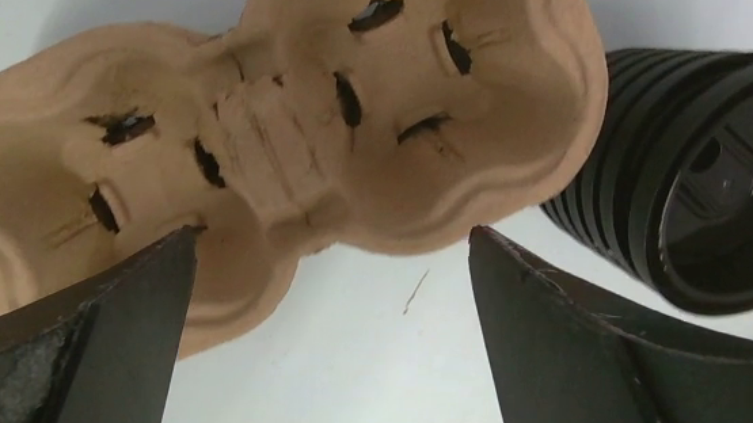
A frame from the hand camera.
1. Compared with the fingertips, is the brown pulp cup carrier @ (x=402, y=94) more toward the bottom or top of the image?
Top.
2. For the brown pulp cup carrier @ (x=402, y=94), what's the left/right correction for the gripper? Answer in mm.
Right 28 millimetres.
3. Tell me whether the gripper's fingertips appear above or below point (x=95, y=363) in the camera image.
Above.
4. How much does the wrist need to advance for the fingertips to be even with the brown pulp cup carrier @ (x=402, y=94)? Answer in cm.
7.1 centimetres.
